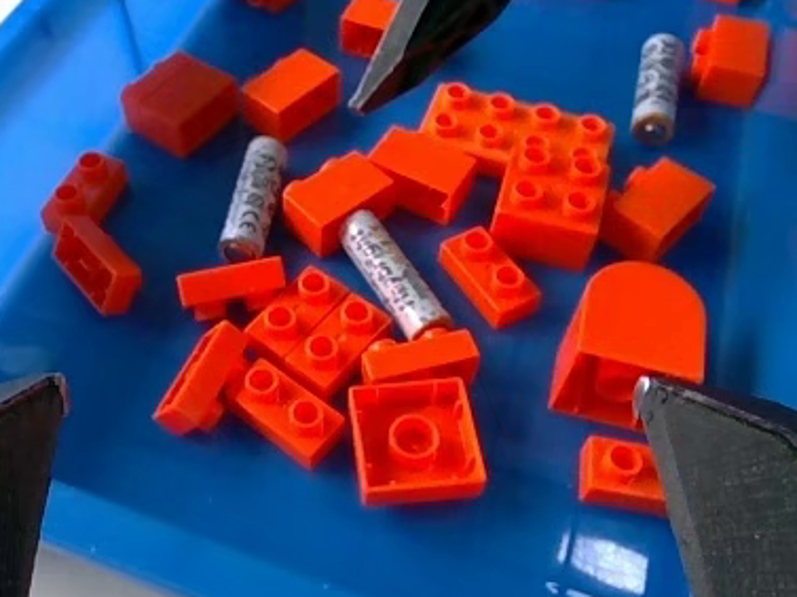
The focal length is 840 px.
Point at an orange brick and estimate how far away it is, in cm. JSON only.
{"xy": [504, 295], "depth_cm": 22.7}
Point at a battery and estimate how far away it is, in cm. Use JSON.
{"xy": [377, 257], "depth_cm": 23.4}
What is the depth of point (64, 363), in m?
0.229
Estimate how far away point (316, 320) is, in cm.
22.6
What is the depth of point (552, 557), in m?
0.195
